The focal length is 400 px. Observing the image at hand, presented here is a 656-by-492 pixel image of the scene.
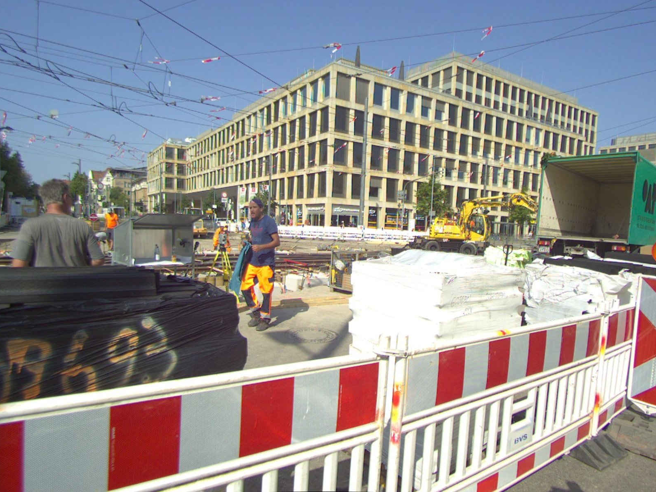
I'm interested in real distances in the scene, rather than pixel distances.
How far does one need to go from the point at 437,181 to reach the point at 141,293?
1685 inches

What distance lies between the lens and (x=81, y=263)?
3138 mm

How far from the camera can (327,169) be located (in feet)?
157

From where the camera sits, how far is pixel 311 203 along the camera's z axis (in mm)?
51097

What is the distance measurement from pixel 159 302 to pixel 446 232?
23.1m

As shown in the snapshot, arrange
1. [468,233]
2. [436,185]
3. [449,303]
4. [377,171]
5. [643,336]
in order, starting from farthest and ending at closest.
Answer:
[377,171] > [436,185] > [468,233] > [643,336] > [449,303]

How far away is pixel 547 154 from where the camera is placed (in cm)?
1326

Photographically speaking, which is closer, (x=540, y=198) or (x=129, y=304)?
(x=129, y=304)

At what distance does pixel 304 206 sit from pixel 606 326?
49660 mm

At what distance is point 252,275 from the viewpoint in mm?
5881

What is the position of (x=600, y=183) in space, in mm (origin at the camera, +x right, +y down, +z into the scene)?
(11711, -2577, 17478)

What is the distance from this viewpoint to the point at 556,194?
1470 centimetres

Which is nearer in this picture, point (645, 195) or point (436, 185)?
point (645, 195)

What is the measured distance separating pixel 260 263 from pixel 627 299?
4.22 meters

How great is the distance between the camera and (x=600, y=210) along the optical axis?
17.5m

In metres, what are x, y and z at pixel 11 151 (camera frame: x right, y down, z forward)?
(-39.96, -11.48, 50.69)

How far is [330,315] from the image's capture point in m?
6.75

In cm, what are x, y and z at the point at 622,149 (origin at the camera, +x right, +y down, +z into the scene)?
(847, -266, 1171)

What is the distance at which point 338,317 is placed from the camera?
6.72 metres

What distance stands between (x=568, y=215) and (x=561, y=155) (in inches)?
147

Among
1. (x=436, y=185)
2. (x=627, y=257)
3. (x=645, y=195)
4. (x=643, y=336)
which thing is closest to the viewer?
(x=643, y=336)

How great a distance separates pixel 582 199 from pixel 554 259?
16.7 ft

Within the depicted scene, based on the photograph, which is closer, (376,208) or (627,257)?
(627,257)
